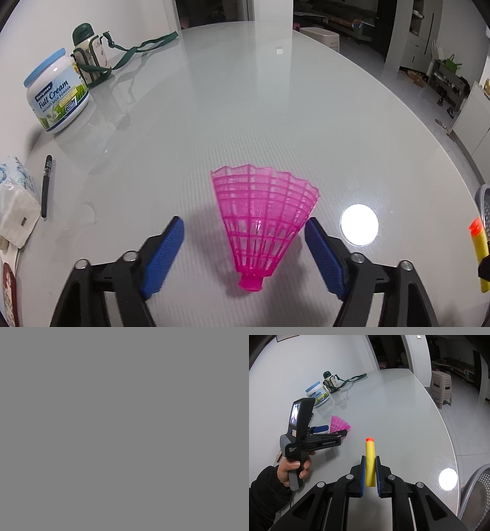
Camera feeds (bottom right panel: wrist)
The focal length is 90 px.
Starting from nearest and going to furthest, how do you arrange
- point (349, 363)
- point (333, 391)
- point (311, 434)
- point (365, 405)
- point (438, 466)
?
point (438, 466)
point (311, 434)
point (365, 405)
point (333, 391)
point (349, 363)

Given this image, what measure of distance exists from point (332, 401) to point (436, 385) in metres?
1.507

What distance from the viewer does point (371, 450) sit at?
12.5 cm

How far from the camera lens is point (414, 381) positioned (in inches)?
15.39

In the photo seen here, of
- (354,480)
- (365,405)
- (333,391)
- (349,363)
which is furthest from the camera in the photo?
(349,363)

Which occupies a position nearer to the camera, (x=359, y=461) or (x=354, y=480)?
(x=354, y=480)

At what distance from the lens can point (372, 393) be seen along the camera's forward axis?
0.392 meters

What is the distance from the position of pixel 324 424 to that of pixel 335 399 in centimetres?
24.7

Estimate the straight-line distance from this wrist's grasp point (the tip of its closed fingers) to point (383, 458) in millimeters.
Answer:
60

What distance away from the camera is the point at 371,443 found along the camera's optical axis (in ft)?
0.435

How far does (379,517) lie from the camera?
11.2 centimetres

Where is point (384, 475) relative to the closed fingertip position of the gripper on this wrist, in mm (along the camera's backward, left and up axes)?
(47, -13, 1)

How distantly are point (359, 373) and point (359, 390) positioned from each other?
4.798 ft

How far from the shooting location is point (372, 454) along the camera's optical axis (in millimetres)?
121

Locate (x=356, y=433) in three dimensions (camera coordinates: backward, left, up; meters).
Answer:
(-0.254, 0.036, 0.013)

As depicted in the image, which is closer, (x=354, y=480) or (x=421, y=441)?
(x=354, y=480)

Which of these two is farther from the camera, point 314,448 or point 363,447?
point 363,447

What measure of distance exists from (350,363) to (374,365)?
2.161ft

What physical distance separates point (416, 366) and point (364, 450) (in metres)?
2.120

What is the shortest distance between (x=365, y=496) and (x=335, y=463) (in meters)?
0.109

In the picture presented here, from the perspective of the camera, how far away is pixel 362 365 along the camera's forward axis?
5.050ft

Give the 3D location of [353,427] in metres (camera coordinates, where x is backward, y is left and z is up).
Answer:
(-0.275, 0.049, 0.032)

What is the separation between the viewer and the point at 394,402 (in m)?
0.297

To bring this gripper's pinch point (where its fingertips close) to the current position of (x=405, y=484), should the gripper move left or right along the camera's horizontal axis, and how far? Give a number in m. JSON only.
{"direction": "right", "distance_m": 0.031}

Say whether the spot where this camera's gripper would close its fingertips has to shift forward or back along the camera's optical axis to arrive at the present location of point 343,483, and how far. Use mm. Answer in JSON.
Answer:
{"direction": "back", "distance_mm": 60}

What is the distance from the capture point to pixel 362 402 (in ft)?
1.190

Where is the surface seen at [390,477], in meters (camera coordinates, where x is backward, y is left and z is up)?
(-0.076, -0.018, -0.036)
